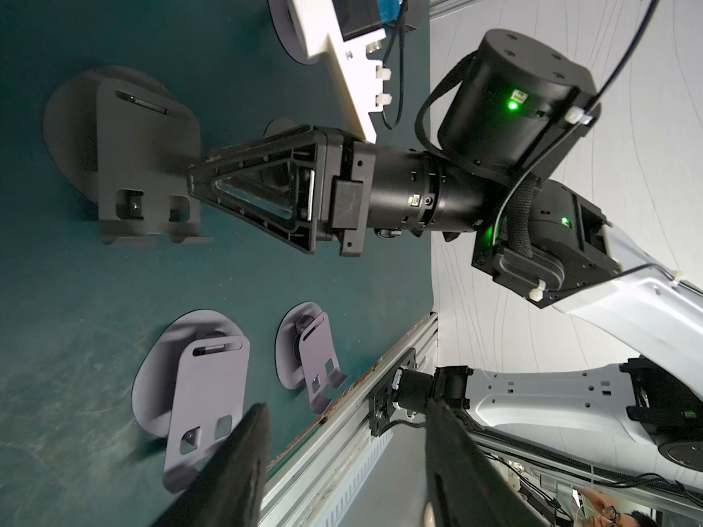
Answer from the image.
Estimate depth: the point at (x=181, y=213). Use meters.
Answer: Around 0.194 metres
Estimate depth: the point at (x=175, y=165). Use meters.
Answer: Around 0.183 metres
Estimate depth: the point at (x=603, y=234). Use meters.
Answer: Around 0.214 metres
